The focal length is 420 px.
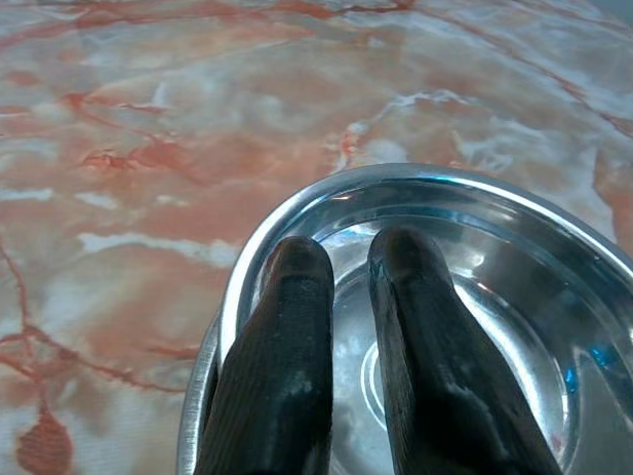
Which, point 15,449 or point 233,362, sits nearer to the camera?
point 233,362

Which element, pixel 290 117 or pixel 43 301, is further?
pixel 290 117

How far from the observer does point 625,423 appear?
0.14m

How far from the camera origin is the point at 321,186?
6.35 inches

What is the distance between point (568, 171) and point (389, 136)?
123 millimetres

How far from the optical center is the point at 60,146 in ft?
0.78

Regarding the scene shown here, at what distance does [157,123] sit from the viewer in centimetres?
26.2

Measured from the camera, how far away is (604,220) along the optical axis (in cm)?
24.7

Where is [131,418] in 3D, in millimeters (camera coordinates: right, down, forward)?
(-64, 63, 145)

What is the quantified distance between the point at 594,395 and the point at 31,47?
405 millimetres

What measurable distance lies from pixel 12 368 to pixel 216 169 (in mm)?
133

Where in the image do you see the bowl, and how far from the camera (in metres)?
(502,297), 0.177 metres

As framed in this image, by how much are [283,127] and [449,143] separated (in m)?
0.11

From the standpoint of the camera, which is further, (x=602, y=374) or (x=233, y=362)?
(x=602, y=374)

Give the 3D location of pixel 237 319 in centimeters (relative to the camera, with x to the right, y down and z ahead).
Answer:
(-2.4, 2.5, 12.7)

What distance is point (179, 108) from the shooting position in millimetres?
276

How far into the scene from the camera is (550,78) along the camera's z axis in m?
0.38

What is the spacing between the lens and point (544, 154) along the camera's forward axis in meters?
0.29
